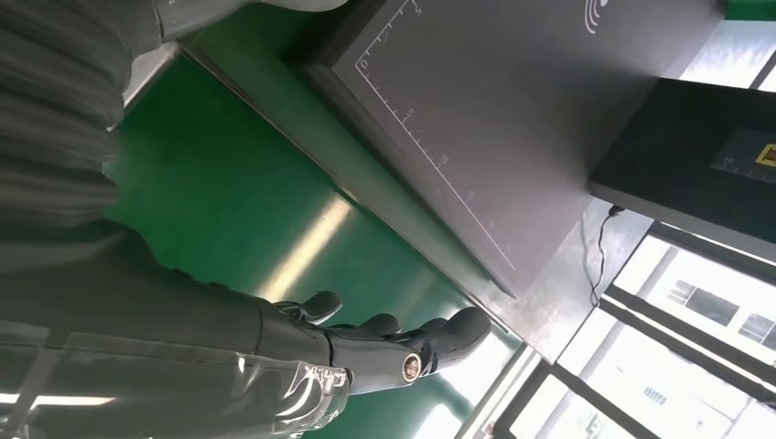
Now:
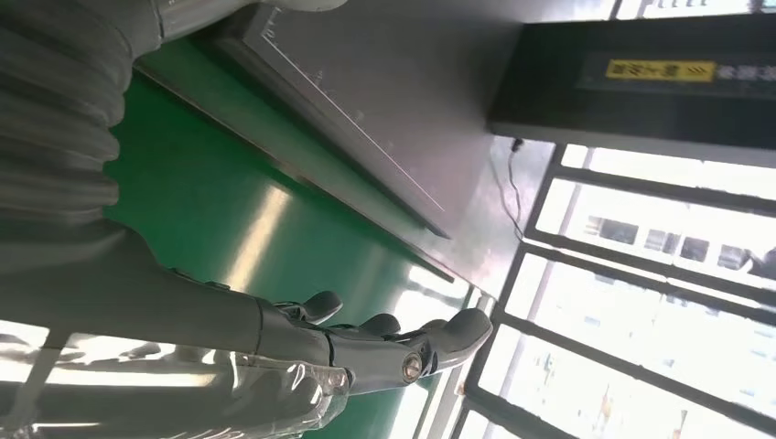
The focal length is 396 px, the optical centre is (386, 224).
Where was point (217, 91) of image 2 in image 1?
[297, 113]
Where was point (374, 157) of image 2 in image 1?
[450, 206]
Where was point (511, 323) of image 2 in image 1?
[560, 376]
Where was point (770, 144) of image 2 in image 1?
out of view
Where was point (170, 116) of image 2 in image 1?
[244, 132]
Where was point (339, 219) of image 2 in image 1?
[399, 257]
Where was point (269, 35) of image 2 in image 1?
[362, 65]
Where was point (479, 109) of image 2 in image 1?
[582, 169]
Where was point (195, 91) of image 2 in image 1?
[274, 111]
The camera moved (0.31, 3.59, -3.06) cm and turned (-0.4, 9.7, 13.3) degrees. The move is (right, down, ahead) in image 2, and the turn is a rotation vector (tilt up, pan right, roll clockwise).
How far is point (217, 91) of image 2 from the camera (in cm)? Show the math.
Match in image 1: (297, 113)
Lens distortion: small
Without the rotation = (297, 113) rotated by (0.4, -9.7, -13.3) degrees = (198, 136)
Disparity in y = 136 - 91 = 45 px
Pixels from centre = 136 - 224 = -88 px
Depth = (focal length × move down - pixels from centre × move ahead) / disparity = (396 × 3.59 - (-88) × (-3.06)) / 45 = (1421.64 - 269.28) / 45 = 1152.36 / 45 = 25.6 cm
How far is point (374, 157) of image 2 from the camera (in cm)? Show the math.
Match in image 1: (450, 206)
Lens distortion: small
Without the rotation = (450, 206) rotated by (0.4, -9.7, -13.3) degrees = (377, 197)
Disparity in y = 197 - 157 = 40 px
Pixels from centre = 197 - 224 = -27 px
Depth = (focal length × move down - pixels from centre × move ahead) / disparity = (396 × 3.59 - (-27) × (-3.06)) / 40 = (1421.64 - 82.62) / 40 = 1339.02 / 40 = 33.5 cm
